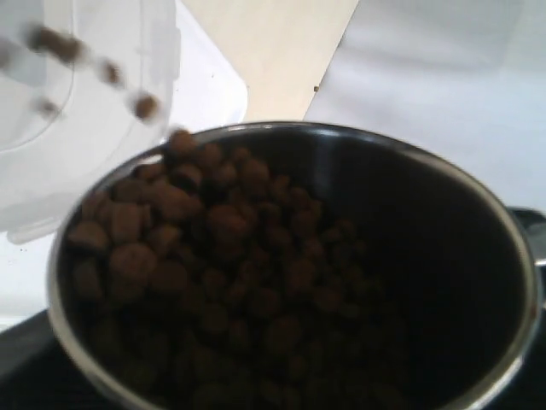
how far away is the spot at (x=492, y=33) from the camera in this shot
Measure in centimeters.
It's roughly 56.5 centimeters from the lens.

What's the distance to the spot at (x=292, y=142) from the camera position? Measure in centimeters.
Roughly 12.3 centimeters from the viewpoint.

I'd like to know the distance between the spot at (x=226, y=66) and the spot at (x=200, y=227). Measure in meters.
I get 0.327 meters.

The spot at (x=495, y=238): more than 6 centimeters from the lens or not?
yep

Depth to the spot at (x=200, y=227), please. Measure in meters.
The camera is 0.115 meters from the spot at (x=200, y=227).

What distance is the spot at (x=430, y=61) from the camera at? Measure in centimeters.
It's 58.5 centimeters away.

